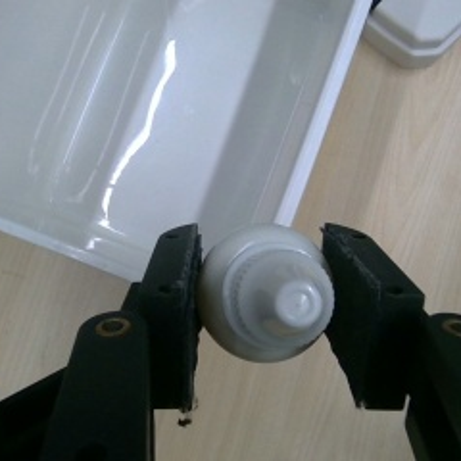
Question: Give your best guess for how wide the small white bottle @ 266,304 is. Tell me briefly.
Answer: Something like 0.028 meters.

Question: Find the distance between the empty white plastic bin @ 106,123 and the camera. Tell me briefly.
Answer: 0.315 meters or so.

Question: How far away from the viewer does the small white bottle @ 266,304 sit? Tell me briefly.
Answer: That's 0.080 meters.

